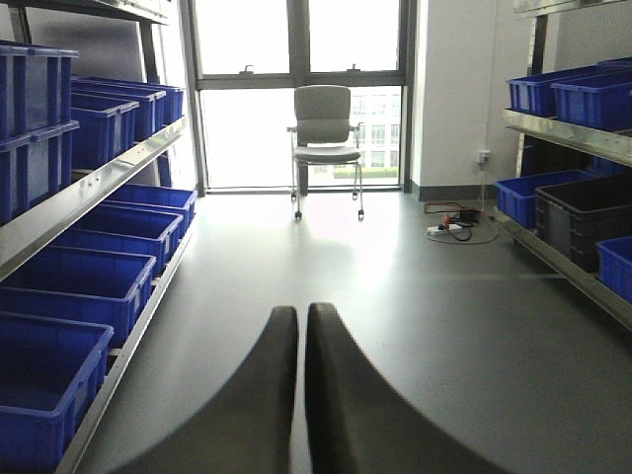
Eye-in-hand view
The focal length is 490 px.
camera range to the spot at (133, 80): 253.4 cm
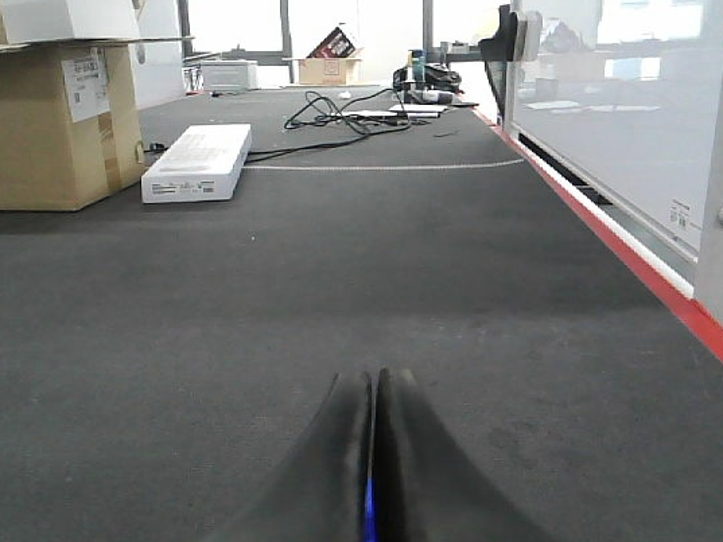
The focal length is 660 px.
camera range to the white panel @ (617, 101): 93.1 cm
